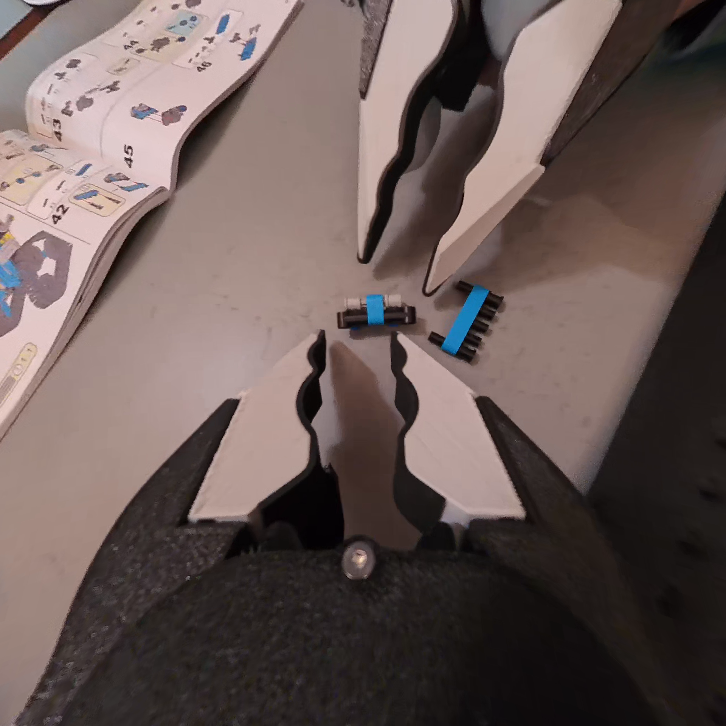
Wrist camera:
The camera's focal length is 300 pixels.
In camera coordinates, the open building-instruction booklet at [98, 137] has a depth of 0.199m.
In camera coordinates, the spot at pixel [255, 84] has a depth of 0.213m.
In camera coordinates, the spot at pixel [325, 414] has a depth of 0.154m.
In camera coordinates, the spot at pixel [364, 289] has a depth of 0.169m.
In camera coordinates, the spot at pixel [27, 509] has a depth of 0.155m.
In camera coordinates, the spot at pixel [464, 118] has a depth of 0.191m.
